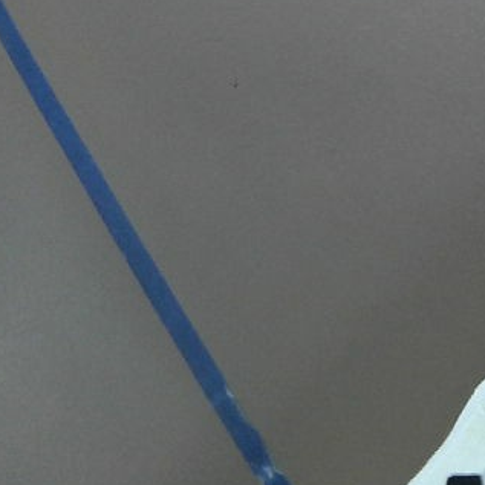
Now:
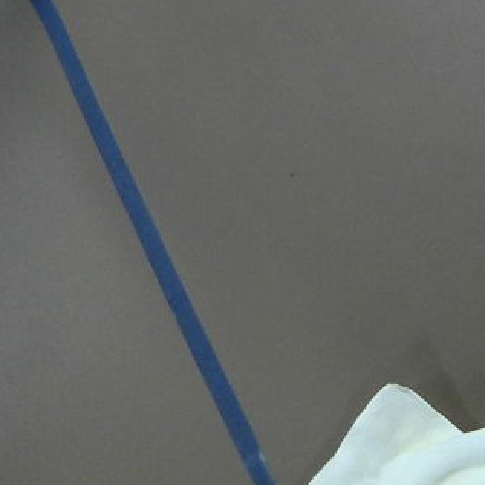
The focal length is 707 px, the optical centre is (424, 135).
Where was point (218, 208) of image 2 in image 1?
[161, 136]
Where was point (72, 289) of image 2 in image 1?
[14, 246]
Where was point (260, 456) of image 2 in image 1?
[228, 394]
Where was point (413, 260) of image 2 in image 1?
[374, 159]
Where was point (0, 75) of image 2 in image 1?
out of view
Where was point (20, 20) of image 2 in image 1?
out of view
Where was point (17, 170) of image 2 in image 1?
out of view
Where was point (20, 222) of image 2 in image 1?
out of view
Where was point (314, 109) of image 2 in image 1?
[254, 16]
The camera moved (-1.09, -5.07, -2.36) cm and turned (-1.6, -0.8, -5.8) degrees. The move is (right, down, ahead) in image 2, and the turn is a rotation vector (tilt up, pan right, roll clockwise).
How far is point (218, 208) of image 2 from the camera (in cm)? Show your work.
Same point in image 1: (161, 136)
Lens distortion: small
With the camera's turn undone = (161, 136) rotated by (1.6, 0.8, 5.8) degrees = (174, 90)
Parallax in y = 90 - 208 = -118 px
Pixels from centre = 90 - 135 = -45 px
Depth = (focal length * move down - pixels from centre * move ahead) / parallax = (707 * (-5.07) - (-45) * (-2.36)) / (-118) = (-3584.49 - 106.2) / (-118) = -3690.69 / (-118) = 31.3 cm
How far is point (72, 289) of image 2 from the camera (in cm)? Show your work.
Same point in image 1: (14, 246)
Lens distortion: small
With the camera's turn undone = (14, 246) rotated by (1.6, 0.8, 5.8) degrees = (20, 184)
Parallax in y = 184 - 289 = -105 px
Pixels from centre = 184 - 135 = 49 px
Depth = (focal length * move down - pixels from centre * move ahead) / parallax = (707 * (-5.07) - 49 * (-2.36)) / (-105) = (-3584.49 - (-115.64)) / (-105) = -3468.85 / (-105) = 33.0 cm
